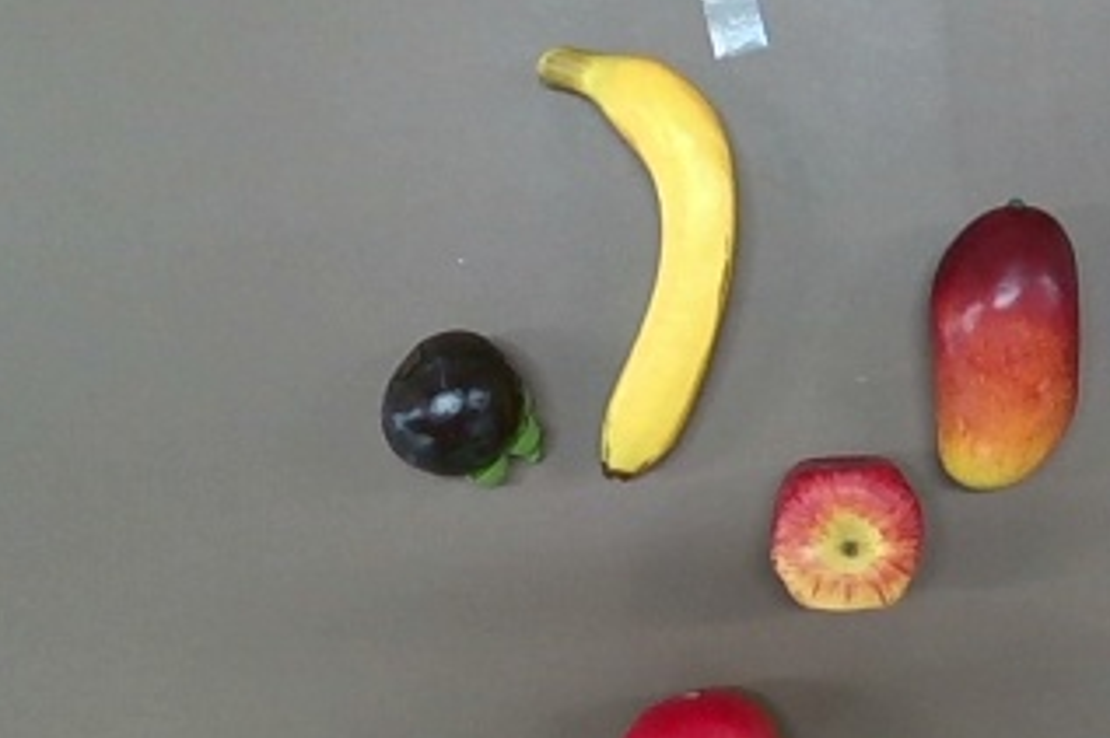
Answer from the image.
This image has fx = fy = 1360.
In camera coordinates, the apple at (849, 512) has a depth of five hundred sixty millimetres.
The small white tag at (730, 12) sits six hundred five millimetres from the camera.
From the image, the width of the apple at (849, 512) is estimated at sixty-two millimetres.
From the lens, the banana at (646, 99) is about five hundred eighty-two millimetres away.
